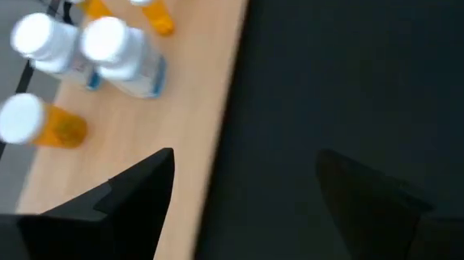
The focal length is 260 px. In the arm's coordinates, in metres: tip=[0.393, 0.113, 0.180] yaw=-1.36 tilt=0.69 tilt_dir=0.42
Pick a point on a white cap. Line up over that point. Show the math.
White cap: pixel (21, 111)
Spot straight below the gripper: (258, 188)
Offset right in the picture ≈ -0.198 m
Offset up in the picture ≈ 0.060 m
Picture right, in the arm's axes = (cos(yaw), sin(yaw)) = (cos(-1.36), sin(-1.36)) = (0.209, -0.978)
Picture up, in the arm's axes = (-sin(yaw), cos(yaw)) = (0.978, 0.209)
Move = offset right × picture right + offset up × picture up = -0.198 × (0.209, -0.978) + 0.060 × (0.978, 0.209) = (0.017, 0.206) m
New position = tip + move = (0.393, 0.113) + (0.017, 0.206) = (0.410, 0.319) m
Distance to move = √(0.017² + 0.206²) = 0.207 m
Lined up to begin with (within 0.02 m)? 0.207 ≥ 0.02, so no
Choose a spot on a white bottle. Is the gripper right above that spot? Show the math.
White bottle: pixel (44, 38)
Spot straight below the gripper: (258, 188)
Offset right in the picture ≈ -0.169 m
Offset up in the picture ≈ 0.117 m
Picture right, in the arm's axes = (cos(yaw), sin(yaw)) = (cos(-1.36), sin(-1.36)) = (0.209, -0.978)
Picture up, in the arm's axes = (-sin(yaw), cos(yaw)) = (0.978, 0.209)
Move = offset right × picture right + offset up × picture up = -0.169 × (0.209, -0.978) + 0.117 × (0.978, 0.209) = (0.079, 0.190) m
New position = tip + move = (0.393, 0.113) + (0.079, 0.190) = (0.472, 0.303) m
Distance to move = √(0.079² + 0.190²) = 0.206 m
Lined up (within 0.02 m)? 0.206 ≥ 0.02, so no
